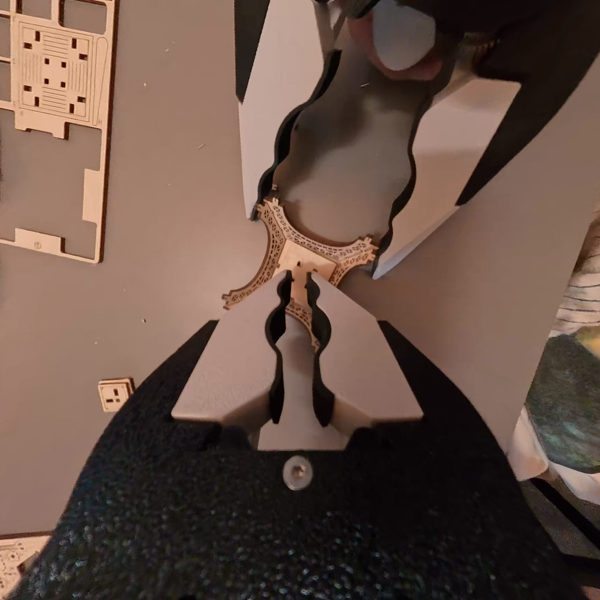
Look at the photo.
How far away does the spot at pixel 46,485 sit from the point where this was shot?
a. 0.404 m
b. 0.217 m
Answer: b. 0.217 m
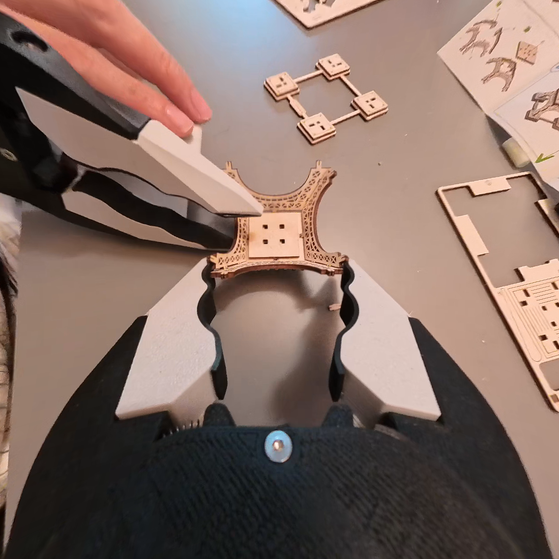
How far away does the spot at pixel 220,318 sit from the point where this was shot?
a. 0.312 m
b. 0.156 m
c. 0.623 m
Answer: b. 0.156 m
